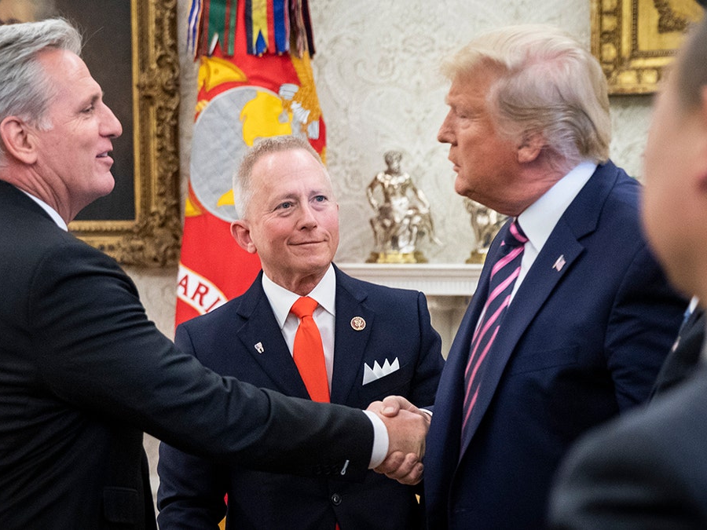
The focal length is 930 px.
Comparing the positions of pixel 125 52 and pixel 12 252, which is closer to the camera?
pixel 12 252

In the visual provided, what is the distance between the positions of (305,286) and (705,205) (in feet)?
5.93

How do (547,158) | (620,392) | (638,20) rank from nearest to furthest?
1. (620,392)
2. (547,158)
3. (638,20)

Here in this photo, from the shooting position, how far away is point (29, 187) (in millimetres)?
2103

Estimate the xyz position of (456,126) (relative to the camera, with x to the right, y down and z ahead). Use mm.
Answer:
(232, -315, 2132)

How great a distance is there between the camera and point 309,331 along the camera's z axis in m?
2.49

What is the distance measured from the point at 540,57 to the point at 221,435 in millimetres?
1063

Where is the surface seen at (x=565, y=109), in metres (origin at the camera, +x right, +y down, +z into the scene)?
(0.45, -0.33, 2.02)

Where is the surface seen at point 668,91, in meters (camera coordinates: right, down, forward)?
(0.30, -0.16, 0.89)

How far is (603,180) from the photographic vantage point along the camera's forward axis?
1998 mm

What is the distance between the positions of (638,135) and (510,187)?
315cm

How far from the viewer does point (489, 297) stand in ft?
7.07

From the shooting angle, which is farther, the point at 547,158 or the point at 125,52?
the point at 125,52

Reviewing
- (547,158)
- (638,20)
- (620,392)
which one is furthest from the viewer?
(638,20)

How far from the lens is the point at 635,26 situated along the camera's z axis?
482 cm

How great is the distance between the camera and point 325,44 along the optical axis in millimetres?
5065

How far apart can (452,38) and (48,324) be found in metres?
3.63

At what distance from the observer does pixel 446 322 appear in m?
4.93

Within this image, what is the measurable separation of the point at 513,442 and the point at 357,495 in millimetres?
592

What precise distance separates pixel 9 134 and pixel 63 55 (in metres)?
0.24

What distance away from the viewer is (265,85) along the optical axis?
4.44 metres

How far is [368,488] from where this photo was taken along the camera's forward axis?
7.72ft

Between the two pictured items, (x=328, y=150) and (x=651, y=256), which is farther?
(x=328, y=150)
